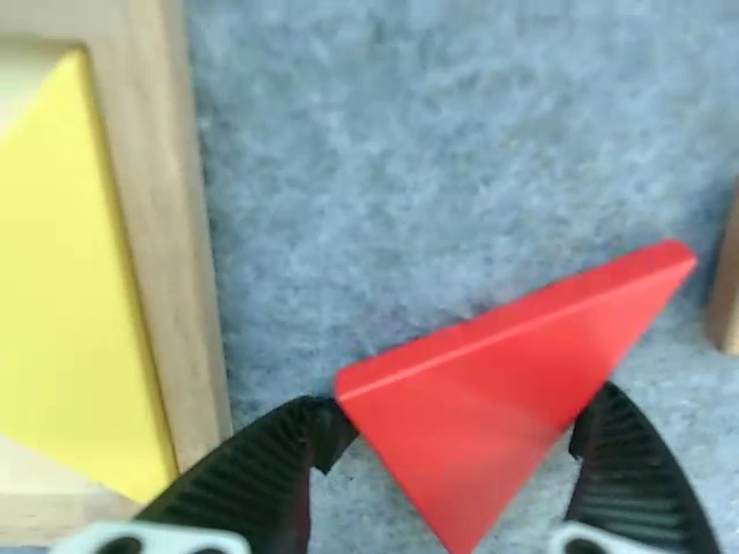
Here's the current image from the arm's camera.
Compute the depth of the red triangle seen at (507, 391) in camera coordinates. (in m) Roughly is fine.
Depth: 0.11m.
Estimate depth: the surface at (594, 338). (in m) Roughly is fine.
Its depth is about 0.10m.
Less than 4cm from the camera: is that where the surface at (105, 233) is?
No
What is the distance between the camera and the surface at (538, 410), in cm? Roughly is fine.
The camera is 12cm from the surface at (538, 410).
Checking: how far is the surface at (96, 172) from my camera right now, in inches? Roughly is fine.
It's about 3in away.
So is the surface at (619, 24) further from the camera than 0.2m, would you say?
No
